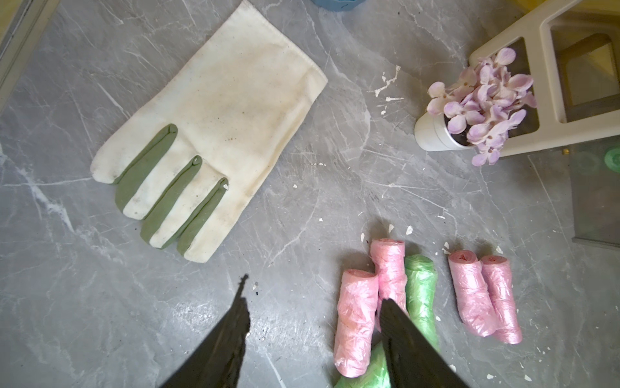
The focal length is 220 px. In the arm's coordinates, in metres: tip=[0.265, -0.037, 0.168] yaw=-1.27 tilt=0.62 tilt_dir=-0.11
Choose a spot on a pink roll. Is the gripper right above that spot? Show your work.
Pink roll: at (360, 282)
Going straight down, the gripper lands at: (274, 248)
Offset right in the picture ≈ 0.090 m
Offset up in the picture ≈ -0.033 m
Picture right, in the arm's axes = (cos(yaw), sin(yaw)) = (cos(-1.27), sin(-1.27)) = (0.296, -0.955)
Picture up, in the arm's axes = (-sin(yaw), cos(yaw)) = (0.955, 0.296)
Move = offset right * picture right + offset up * picture up = 0.090 * (0.296, -0.955) + (-0.033) * (0.955, 0.296) = (-0.005, -0.096) m
New position = tip + move = (0.265, -0.037) + (-0.005, -0.096) = (0.260, -0.133) m
Distance to move = sqrt((-0.005)^2 + (-0.096)^2) = 0.096 m
Lined up (within 0.02 m)? 0.096 >= 0.02, so no
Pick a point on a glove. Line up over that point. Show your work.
Glove: at (190, 156)
Going straight down, the gripper lands at: (274, 248)
Offset right in the picture ≈ -0.087 m
Offset up in the picture ≈ 0.093 m
Picture right, in the arm's axes = (cos(yaw), sin(yaw)) = (cos(-1.27), sin(-1.27)) = (0.296, -0.955)
Picture up, in the arm's axes = (-sin(yaw), cos(yaw)) = (0.955, 0.296)
Move = offset right * picture right + offset up * picture up = -0.087 * (0.296, -0.955) + 0.093 * (0.955, 0.296) = (0.063, 0.111) m
New position = tip + move = (0.265, -0.037) + (0.063, 0.111) = (0.328, 0.074) m
Distance to move = sqrt(0.063^2 + 0.111^2) = 0.128 m
Lined up to begin with (within 0.02 m)? 0.128 >= 0.02, so no
